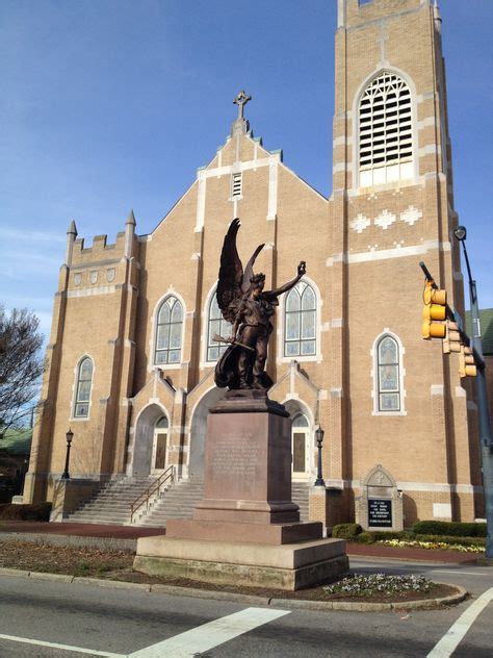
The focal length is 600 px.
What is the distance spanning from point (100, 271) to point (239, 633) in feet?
91.6

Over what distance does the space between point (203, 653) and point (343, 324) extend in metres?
20.2

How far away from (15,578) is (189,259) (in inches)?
870

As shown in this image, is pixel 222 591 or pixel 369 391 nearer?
pixel 222 591

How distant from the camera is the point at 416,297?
24.2 metres

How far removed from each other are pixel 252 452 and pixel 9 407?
20320 mm

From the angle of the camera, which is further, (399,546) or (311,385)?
(311,385)

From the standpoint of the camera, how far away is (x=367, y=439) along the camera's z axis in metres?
23.7

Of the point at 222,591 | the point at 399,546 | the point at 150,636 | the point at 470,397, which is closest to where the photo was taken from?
the point at 150,636

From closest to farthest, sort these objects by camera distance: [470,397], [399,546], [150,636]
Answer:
[150,636]
[399,546]
[470,397]

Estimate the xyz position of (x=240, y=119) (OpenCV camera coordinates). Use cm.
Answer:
(-30, -1099, 3134)

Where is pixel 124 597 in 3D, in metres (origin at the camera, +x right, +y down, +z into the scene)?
(-1.69, 3.70, 8.25)

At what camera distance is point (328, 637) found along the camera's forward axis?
6.28 metres

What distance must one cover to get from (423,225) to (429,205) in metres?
0.84

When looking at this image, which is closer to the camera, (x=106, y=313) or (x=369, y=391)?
(x=369, y=391)

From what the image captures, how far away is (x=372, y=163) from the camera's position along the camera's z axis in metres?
27.0

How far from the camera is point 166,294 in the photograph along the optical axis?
3075 cm

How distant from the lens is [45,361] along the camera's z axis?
30.2 m

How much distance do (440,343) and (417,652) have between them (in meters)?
18.1

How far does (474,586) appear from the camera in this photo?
10711 mm

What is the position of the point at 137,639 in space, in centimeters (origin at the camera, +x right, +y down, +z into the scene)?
(-109, 311, 598)

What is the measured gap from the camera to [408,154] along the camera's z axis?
26.5 metres

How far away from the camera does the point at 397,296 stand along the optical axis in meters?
24.6
